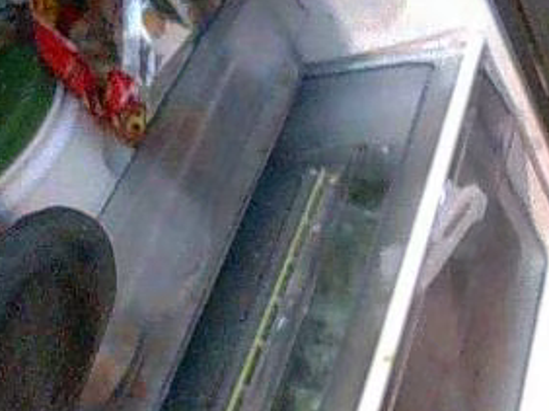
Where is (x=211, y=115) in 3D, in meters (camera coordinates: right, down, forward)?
(-0.040, -0.056, 0.496)

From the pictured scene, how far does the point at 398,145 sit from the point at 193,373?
0.196 m

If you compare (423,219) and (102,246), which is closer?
(102,246)

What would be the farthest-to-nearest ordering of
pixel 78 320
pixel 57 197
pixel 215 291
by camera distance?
pixel 215 291 → pixel 57 197 → pixel 78 320

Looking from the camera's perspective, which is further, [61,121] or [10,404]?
[61,121]

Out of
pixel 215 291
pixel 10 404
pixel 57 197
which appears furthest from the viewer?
pixel 215 291

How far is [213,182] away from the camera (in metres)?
0.502

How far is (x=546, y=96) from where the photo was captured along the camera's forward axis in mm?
568

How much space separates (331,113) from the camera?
56.6cm

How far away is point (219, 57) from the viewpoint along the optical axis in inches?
19.53

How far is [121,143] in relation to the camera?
0.446 m

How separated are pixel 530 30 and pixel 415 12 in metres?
0.076

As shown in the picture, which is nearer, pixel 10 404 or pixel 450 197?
pixel 10 404

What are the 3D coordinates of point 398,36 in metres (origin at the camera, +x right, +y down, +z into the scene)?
(0.085, -0.117, 0.544)

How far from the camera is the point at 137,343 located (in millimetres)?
449

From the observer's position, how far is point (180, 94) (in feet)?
1.534

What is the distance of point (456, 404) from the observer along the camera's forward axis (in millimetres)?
524

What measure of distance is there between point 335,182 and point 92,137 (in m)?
0.171

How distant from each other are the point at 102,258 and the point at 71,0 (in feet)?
1.286

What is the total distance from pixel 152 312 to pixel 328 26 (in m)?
0.237

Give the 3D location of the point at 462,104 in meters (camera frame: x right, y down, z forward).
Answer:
(0.120, -0.065, 0.503)

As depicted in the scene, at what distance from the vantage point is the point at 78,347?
0.094 meters

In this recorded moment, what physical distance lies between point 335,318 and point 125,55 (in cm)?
19.2
